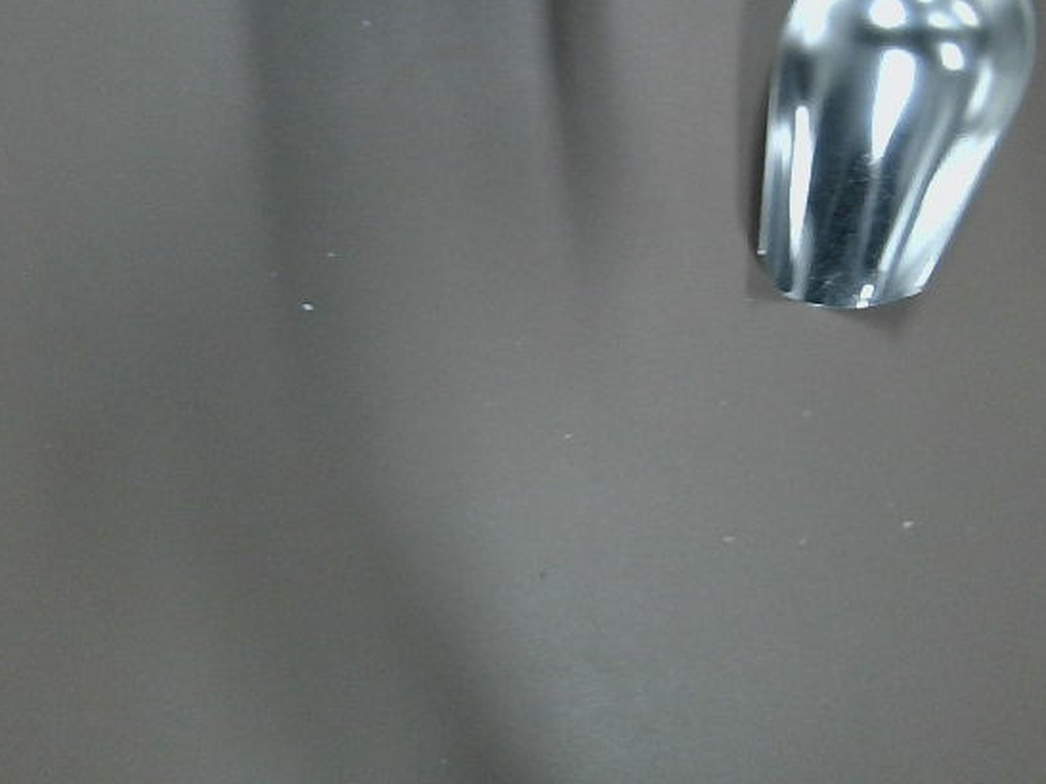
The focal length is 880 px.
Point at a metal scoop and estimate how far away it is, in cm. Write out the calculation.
Position in the image: (901, 71)
Endpoints: (782, 34), (996, 142)
Size in the image = sqrt((996 - 782)^2 + (142 - 34)^2) = 240 px
True size: about 9.5 cm
Distance from the camera = focal length * true size / size in the image = 880 * 9.5 / 240 = 34.8 cm
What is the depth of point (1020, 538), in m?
0.378
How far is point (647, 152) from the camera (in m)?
0.367
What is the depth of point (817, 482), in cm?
37.3
